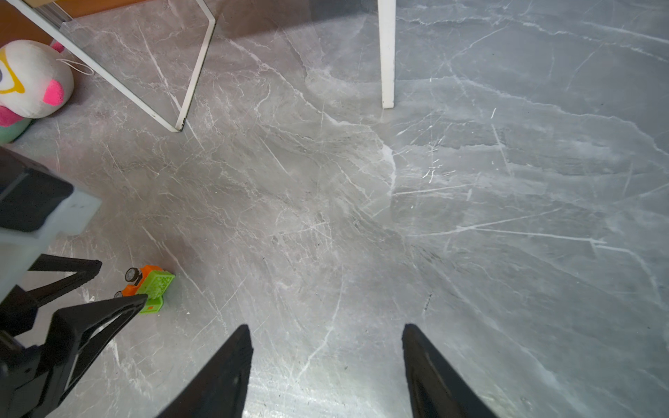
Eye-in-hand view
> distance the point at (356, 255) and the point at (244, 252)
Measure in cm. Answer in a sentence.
The distance of the point at (356, 255) from the point at (244, 252) is about 11.8 cm.
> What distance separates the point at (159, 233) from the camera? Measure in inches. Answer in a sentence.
The range from the camera to the point at (159, 233) is 11.0 in.
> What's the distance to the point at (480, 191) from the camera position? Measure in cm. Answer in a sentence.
Along the camera's viewing axis, the point at (480, 191) is 20.8 cm out.
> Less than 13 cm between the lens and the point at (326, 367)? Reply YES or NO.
NO
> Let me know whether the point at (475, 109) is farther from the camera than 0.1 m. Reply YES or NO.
YES
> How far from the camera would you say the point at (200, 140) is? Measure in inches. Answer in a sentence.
The estimated depth of the point at (200, 140) from the camera is 12.3 in.
